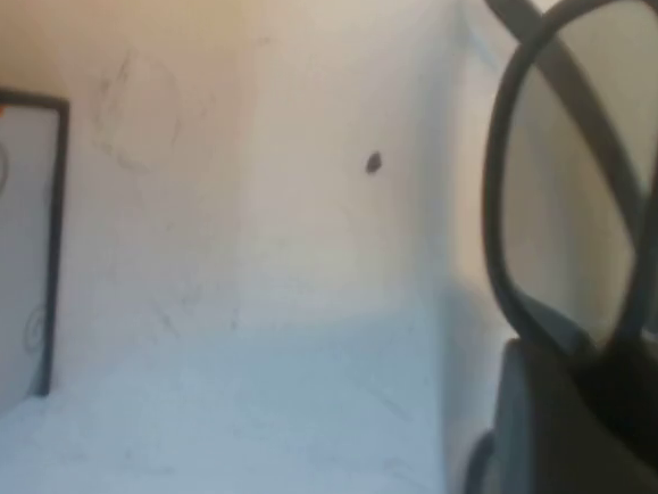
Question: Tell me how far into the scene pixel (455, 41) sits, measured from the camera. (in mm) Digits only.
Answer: 136

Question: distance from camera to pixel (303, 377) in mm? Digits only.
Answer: 149

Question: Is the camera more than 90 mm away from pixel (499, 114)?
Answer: yes

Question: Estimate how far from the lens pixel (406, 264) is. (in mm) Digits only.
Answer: 143

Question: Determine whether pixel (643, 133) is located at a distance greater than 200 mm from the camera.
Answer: no

